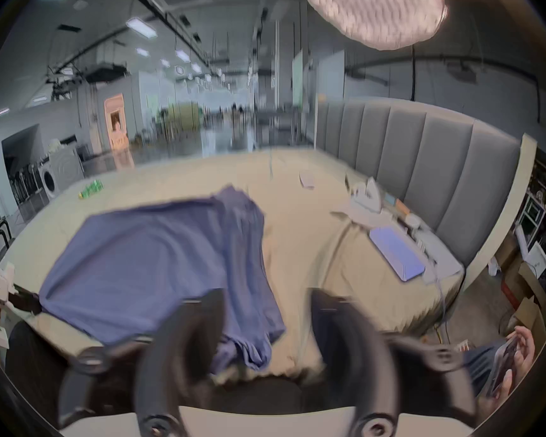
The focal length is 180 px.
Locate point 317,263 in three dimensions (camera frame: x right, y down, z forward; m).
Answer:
(0.089, 0.090, 0.347)

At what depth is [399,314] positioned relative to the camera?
0.786 feet

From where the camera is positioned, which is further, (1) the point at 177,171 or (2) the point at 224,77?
(2) the point at 224,77

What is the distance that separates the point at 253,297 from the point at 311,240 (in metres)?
0.192

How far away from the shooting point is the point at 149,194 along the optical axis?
598mm

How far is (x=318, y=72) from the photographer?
273.6 centimetres

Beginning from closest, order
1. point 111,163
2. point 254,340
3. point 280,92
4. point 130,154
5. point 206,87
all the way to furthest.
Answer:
1. point 254,340
2. point 111,163
3. point 130,154
4. point 280,92
5. point 206,87

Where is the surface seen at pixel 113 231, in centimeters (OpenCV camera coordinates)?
(-47.7, 4.3, 39.8)

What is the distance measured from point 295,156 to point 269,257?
2.505 feet

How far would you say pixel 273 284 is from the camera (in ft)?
1.005

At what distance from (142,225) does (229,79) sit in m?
7.428

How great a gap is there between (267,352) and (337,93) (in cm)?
311.5

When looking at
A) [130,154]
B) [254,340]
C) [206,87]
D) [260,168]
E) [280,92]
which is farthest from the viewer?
[206,87]

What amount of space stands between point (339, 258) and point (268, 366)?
0.252 metres

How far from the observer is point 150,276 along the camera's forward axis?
296 millimetres

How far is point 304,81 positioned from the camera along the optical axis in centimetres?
312.8

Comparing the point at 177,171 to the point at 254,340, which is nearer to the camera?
the point at 254,340

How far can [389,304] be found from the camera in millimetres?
259

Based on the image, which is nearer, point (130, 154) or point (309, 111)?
point (309, 111)

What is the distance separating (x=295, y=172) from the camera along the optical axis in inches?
30.11

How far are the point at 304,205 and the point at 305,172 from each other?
0.937 feet

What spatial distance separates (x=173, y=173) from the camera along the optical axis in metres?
0.777

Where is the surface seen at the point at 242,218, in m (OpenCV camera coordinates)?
(-0.074, -0.001, 0.434)
